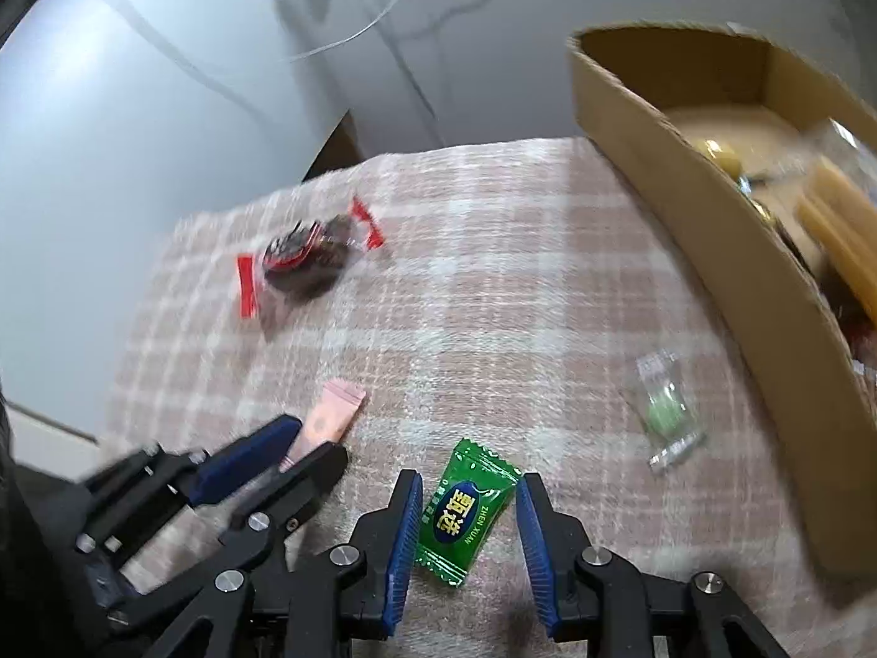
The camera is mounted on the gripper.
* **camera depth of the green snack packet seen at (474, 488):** 12.1 cm
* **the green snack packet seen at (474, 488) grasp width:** 2.2 cm
